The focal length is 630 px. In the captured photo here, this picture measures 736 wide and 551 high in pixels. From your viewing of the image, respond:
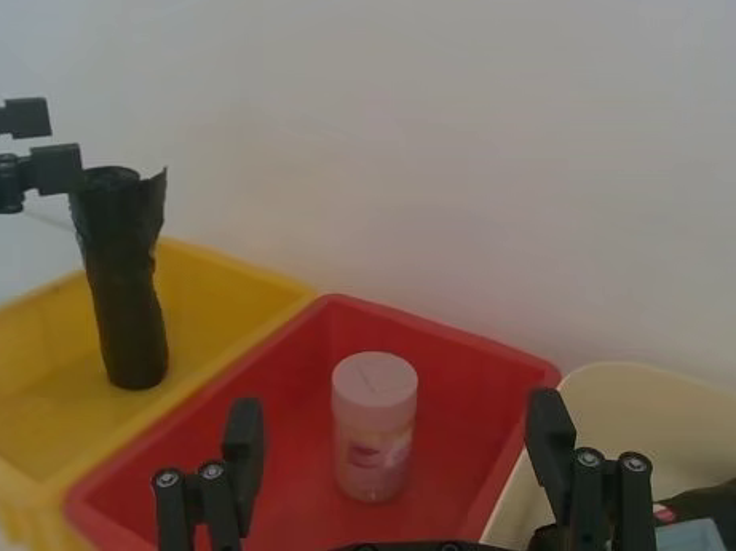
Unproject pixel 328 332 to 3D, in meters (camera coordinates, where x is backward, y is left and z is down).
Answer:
(-0.482, 0.030, 0.044)

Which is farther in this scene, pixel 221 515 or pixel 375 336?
pixel 375 336

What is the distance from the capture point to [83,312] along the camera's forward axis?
490mm

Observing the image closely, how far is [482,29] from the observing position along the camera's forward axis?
0.407 m

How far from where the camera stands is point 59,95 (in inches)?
24.08

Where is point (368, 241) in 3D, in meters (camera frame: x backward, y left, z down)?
(-0.521, 0.000, -0.028)

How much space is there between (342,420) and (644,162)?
0.243m

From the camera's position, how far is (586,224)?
16.80 inches

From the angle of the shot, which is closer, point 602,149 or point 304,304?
point 602,149

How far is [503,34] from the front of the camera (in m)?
0.401

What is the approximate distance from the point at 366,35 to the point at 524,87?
0.121 m

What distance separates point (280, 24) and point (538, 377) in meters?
0.318

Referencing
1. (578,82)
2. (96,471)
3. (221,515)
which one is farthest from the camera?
(578,82)

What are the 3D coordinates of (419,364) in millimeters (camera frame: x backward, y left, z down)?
(-456, -37, 65)

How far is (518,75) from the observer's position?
0.409 metres

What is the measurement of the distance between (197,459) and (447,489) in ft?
0.518

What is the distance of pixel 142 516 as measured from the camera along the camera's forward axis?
34.0 centimetres

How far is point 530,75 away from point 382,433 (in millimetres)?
244

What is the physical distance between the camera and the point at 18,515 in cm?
31.8

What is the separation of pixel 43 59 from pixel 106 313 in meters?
0.320

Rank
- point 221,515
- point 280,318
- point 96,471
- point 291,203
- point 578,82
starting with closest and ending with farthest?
1. point 221,515
2. point 96,471
3. point 578,82
4. point 280,318
5. point 291,203

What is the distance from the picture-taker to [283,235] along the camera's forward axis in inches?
21.96
